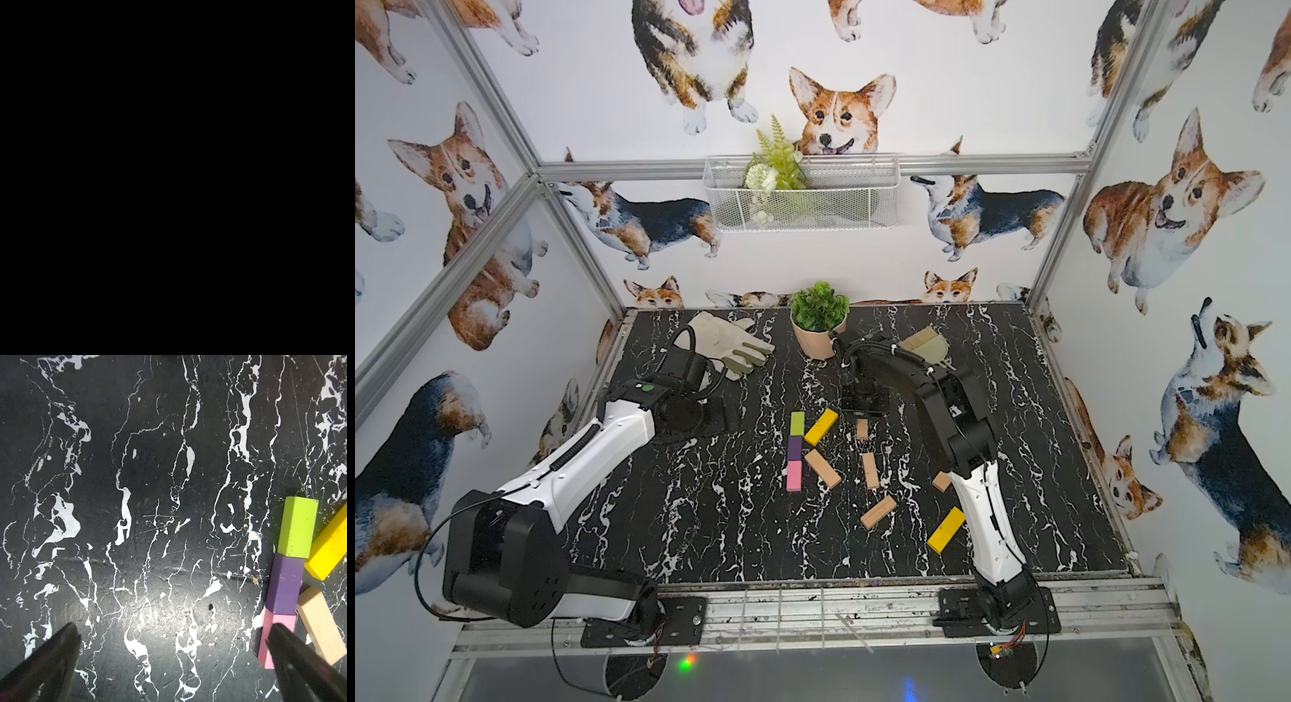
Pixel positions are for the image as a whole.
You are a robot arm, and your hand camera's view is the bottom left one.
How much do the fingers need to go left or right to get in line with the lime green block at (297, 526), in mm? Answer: 129 mm to the right
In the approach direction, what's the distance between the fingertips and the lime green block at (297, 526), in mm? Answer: 122 mm
